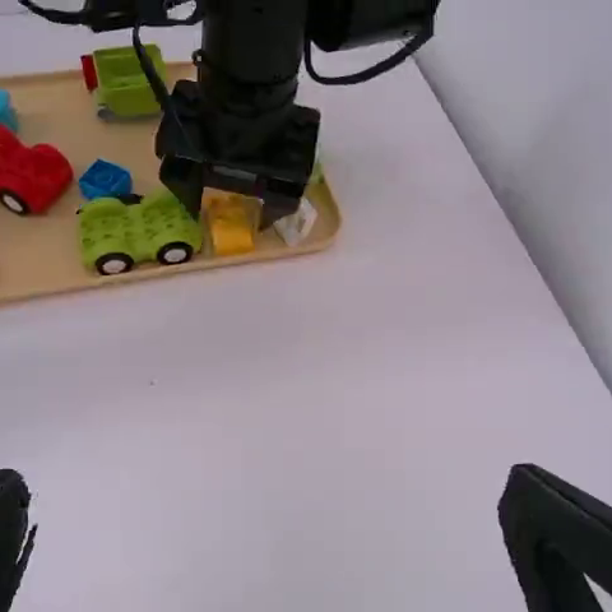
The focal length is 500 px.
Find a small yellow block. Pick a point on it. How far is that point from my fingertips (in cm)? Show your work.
Where the fingertips would meet: pixel (267, 495), depth ≈ 9.5 cm
Small yellow block: pixel (227, 216), depth ≈ 42.1 cm
Forward = object depth - fingertip depth = 42.1 - 9.5 = 32.6 cm
Right of the fingertips ≈ -3.1 cm
Down from the fingertips ≈ -11.5 cm
Total distance = sqrt(forward^2 + right^2 + down^2) = sqrt(32.6^2 + (-3.1)^2 + (-11.5)^2) = 34.7 cm
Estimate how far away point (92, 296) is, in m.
0.395
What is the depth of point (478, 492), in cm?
34.3
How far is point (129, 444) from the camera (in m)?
0.340
